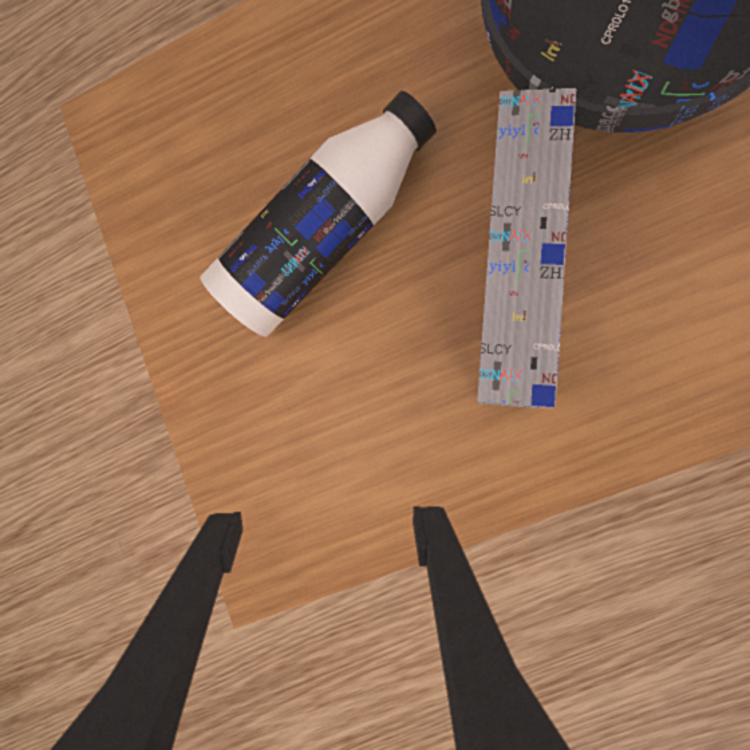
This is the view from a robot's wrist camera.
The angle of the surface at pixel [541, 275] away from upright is 90 degrees.
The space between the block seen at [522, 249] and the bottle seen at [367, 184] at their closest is 3.7 centimeters.
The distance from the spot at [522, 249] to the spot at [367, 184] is 9.9 centimeters.
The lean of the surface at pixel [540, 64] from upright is 59 degrees.
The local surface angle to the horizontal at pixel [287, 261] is 35 degrees.
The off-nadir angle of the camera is 12 degrees.
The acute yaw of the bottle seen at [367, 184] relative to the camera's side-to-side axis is 44 degrees.
